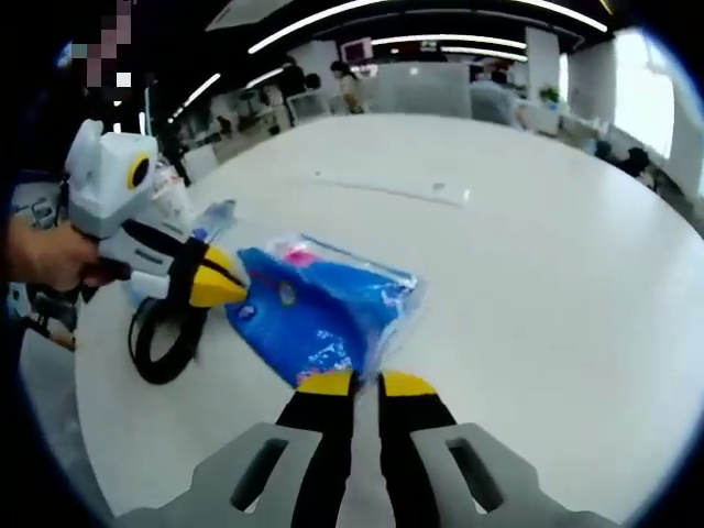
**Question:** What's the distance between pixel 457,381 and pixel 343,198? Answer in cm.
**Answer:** 24.0 cm

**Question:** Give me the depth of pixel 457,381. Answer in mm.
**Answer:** 120 mm

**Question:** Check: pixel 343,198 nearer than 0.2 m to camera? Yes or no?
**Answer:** No

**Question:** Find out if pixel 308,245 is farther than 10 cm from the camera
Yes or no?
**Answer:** Yes

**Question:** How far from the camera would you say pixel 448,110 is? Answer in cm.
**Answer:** 80.9 cm

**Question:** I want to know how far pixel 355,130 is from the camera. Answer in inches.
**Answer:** 22.4 in

